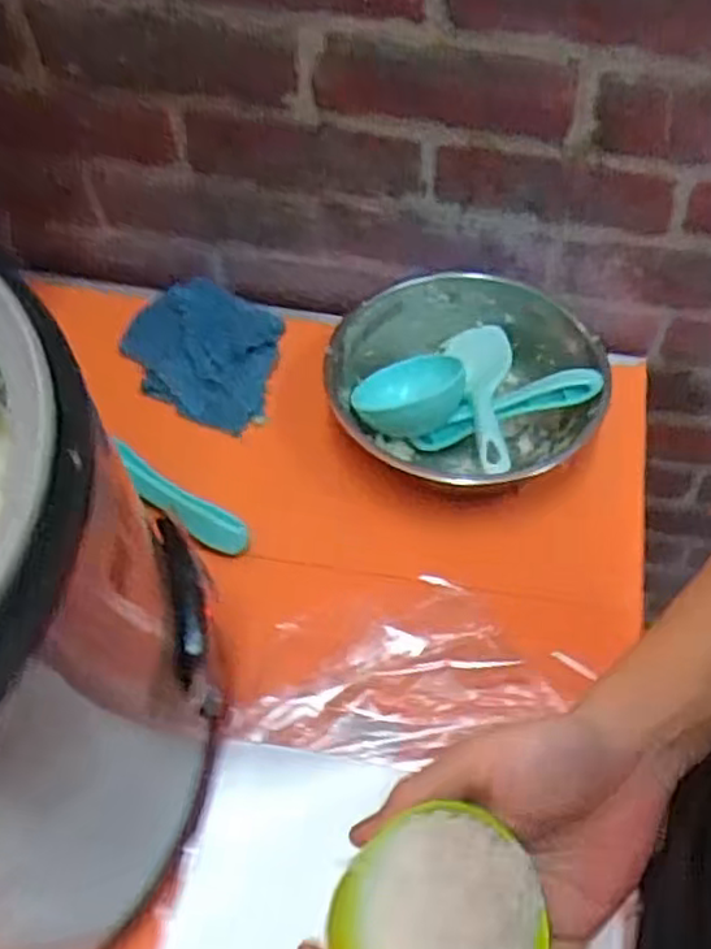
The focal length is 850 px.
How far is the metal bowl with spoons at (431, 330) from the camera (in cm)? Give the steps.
Opposite edges: (323, 377), (611, 377)
Physical size ≈ 24.8 cm
Apparent size = 611 - 323 = 288 px
Distance = focal length * physical size / apparent size = 850 * 24.8 / 288 = 73.2 cm
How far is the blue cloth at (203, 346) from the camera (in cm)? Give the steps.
Opposite edges: (122, 336), (265, 408)
Physical size ≈ 14.5 cm
Apparent size = sqrt((265 - 122)^2 + (408 - 336)^2) = 160 px
Distance = focal length * physical size / apparent size = 850 * 14.5 / 160 = 77.0 cm
